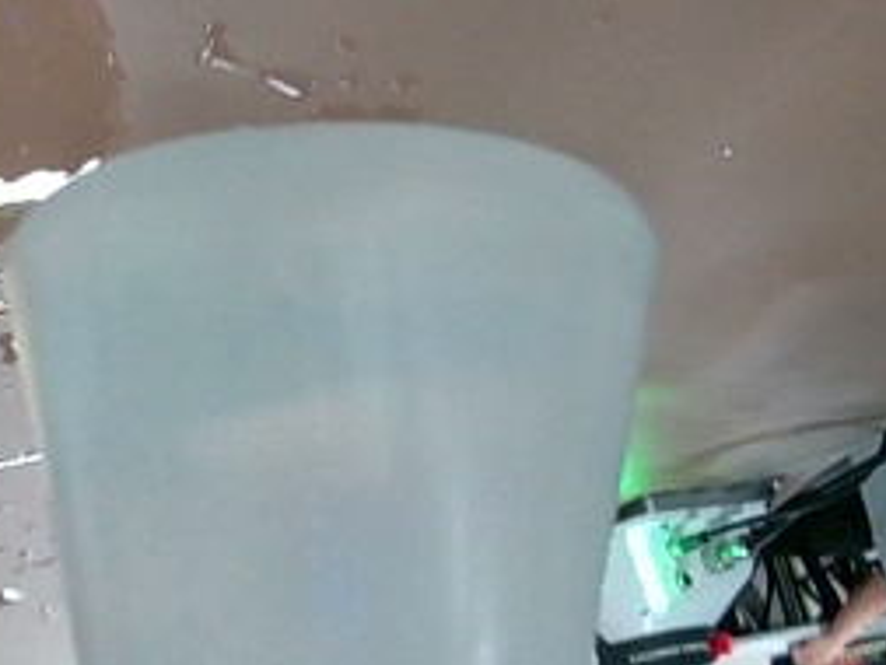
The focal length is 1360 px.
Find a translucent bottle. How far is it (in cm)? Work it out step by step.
Pixel: (327, 593)
Endpoints: (71, 619), (593, 619)
Size in the image = 593 - 71 = 522 px
Real size ≈ 5.2 cm
Distance from the camera = focal length × real size / size in the image = 1360 × 5.2 / 522 = 13.5 cm
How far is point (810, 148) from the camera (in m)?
0.622
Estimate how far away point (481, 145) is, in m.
0.129
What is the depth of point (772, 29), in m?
0.512
